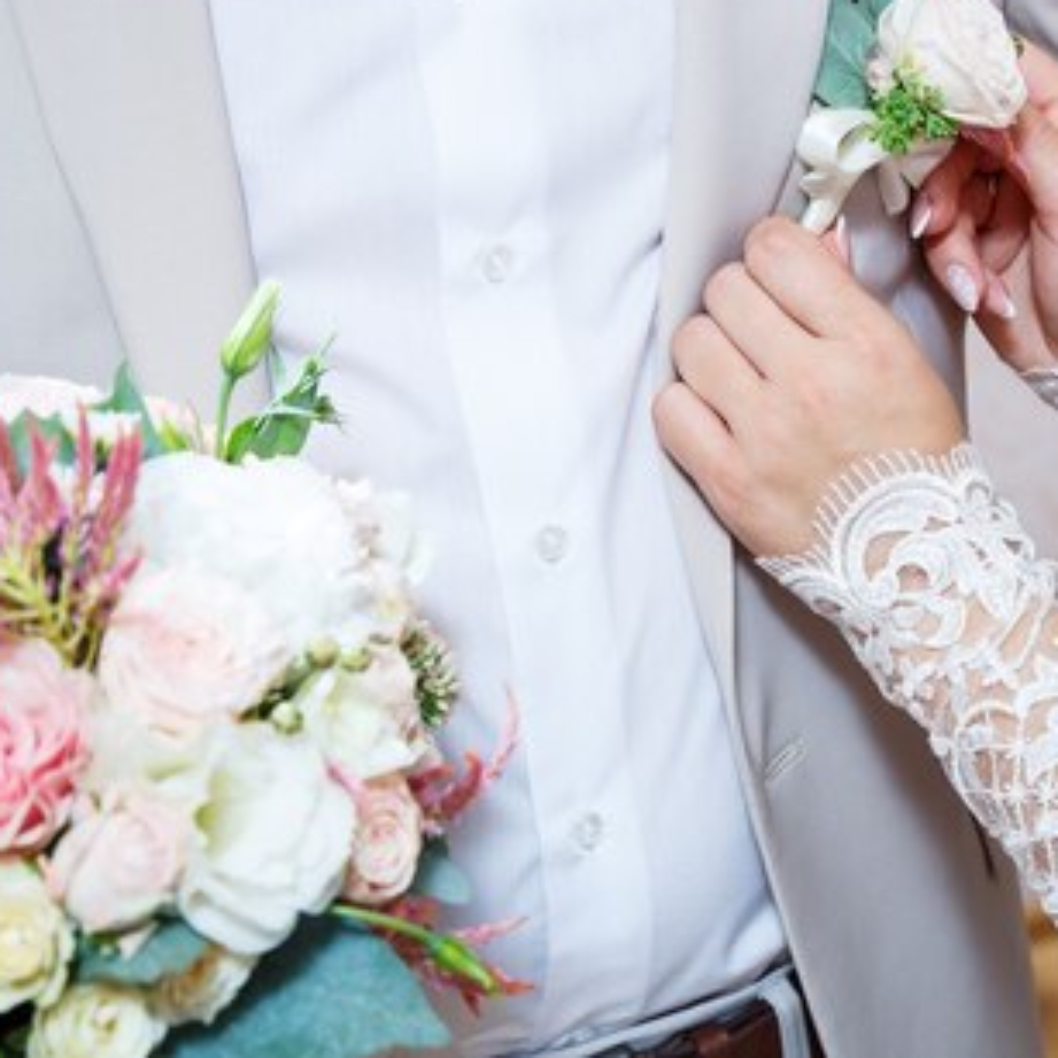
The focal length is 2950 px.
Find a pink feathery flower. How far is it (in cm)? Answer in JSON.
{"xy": [15, 535], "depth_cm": 85.4}
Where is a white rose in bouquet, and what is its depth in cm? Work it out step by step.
Position in the image: (263, 542)
Endpoints: (146, 473), (377, 608)
Span in the image = √((377 - 146)² + (608 - 473)²) = 268 px
Physical span ≈ 8.2 cm
Depth = focal length × physical span / span in the image = 2950 × 8.2 / 268 = 90.3 cm
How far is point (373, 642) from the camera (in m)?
0.917
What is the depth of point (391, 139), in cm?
116.5
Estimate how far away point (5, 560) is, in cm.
85.2
